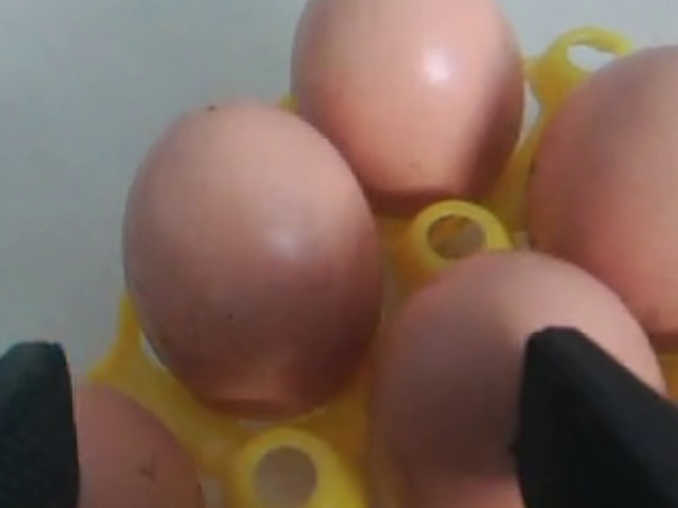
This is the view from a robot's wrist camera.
| lens-to-pixel <226, 110> distance | 156 millimeters |
| depth to pixel <58, 242> | 237 millimeters |
| pixel <573, 108> distance from lens | 156 millimeters |
| pixel <536, 277> vs pixel <606, 21> nearer | pixel <536, 277> |
| pixel <306, 387>–pixel <226, 110> distance | 45 millimeters |
| distance camera to pixel <306, 387> | 162 millimeters |
| pixel <674, 504> z-depth | 85 millimeters |
